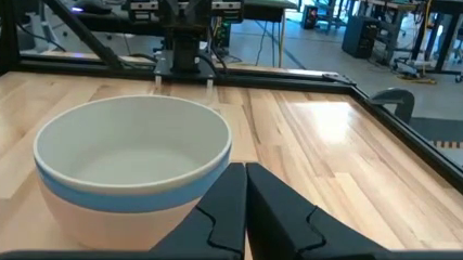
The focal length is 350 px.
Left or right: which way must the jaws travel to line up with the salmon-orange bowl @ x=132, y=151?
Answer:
For the salmon-orange bowl, it's left.
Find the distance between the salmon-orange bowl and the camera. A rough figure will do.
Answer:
Roughly 15 in from the viewpoint.
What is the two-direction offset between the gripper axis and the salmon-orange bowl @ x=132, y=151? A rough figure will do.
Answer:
Move 4 in to the left and 5 in down.
